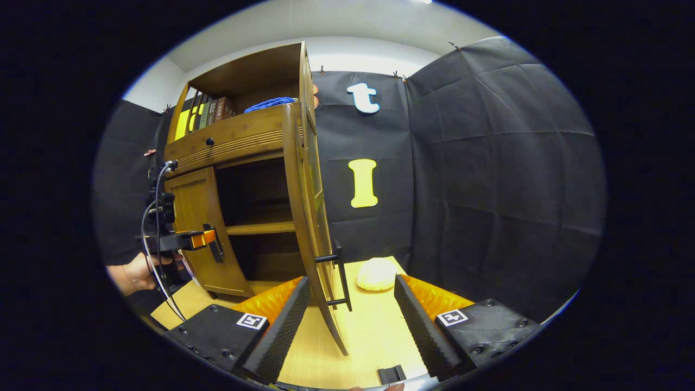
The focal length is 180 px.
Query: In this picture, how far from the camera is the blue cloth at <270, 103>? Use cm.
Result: 45.1
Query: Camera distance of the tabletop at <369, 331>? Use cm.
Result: 38.1
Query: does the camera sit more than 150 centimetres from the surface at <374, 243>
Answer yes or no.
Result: no
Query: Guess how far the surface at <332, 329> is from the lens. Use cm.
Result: 18.5
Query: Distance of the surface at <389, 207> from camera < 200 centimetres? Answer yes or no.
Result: yes
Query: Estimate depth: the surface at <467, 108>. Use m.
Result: 0.586
